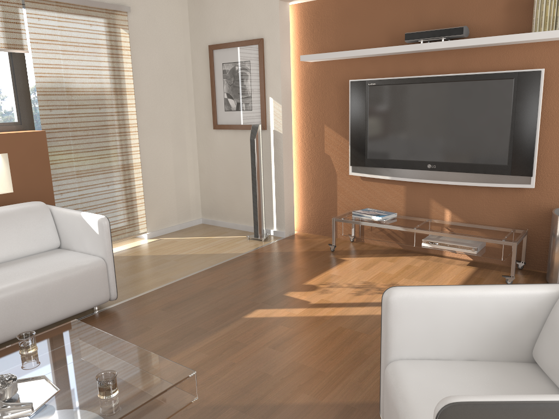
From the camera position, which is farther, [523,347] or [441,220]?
[441,220]

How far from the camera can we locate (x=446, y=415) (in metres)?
1.16

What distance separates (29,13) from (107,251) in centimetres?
216

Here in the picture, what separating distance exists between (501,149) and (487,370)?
2429 millimetres

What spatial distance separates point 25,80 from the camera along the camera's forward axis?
4.17 metres

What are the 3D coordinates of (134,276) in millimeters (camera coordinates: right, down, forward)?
(-1207, 555, 4016)

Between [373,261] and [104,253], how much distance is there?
87.3 inches

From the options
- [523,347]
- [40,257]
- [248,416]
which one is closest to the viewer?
[523,347]

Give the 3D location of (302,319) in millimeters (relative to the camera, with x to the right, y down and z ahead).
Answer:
(146, 712, 3117)

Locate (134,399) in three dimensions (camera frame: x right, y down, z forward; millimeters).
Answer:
(-544, 712, 1818)

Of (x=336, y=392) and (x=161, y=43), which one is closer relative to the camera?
(x=336, y=392)

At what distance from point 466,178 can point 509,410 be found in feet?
10.1

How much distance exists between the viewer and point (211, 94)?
5249mm

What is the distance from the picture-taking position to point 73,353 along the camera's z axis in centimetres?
217

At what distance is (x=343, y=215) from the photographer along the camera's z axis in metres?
4.46

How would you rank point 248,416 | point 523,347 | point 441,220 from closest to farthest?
point 523,347 < point 248,416 < point 441,220

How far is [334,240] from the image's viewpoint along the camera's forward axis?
4.45m

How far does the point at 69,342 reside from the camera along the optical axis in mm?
2277

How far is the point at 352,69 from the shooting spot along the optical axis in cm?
450

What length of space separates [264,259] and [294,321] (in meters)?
1.30

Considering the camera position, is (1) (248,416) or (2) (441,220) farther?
(2) (441,220)

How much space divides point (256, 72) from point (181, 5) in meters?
1.20

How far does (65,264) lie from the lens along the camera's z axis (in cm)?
315
